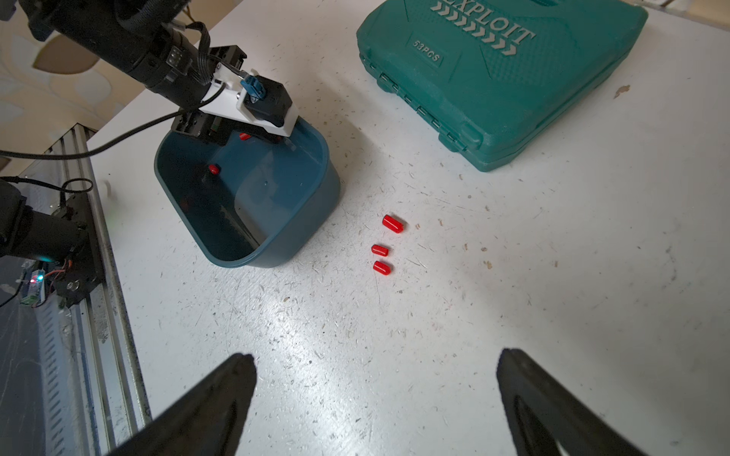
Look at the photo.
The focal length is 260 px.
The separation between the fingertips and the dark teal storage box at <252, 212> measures 30 centimetres.
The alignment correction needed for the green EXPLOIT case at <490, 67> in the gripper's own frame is 12 centimetres right and 10 centimetres up.
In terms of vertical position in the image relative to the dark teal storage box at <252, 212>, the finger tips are further down.
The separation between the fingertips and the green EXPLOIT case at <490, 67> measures 27 centimetres.
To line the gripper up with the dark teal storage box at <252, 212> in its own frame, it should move 16 centimetres left and 5 centimetres down.
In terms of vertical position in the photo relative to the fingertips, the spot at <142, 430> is further down.
